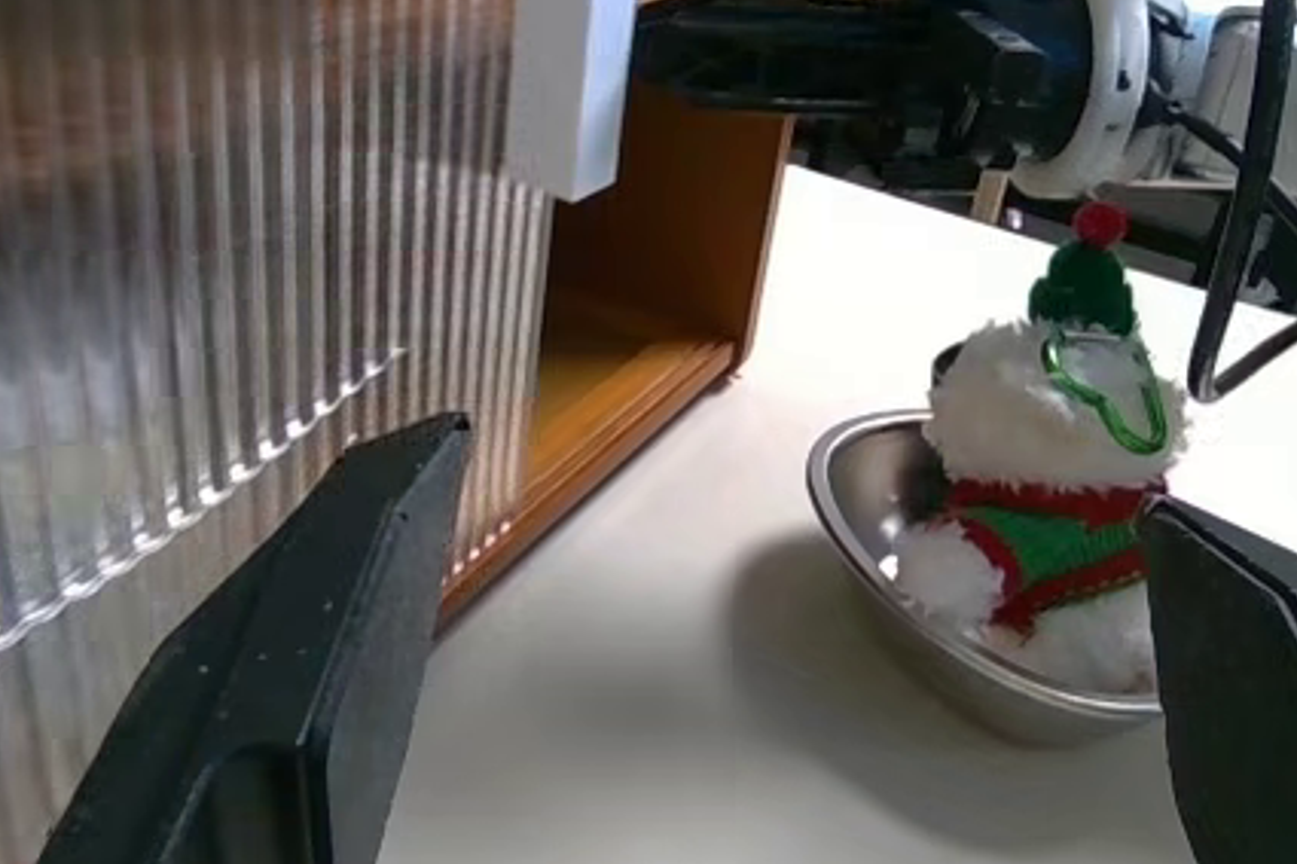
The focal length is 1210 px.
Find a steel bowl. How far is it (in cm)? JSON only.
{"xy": [874, 465], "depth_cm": 38.9}
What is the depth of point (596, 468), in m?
0.394
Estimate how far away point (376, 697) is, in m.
0.079
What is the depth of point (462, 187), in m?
0.255
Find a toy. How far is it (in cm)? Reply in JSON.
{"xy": [1057, 425], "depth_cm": 31.7}
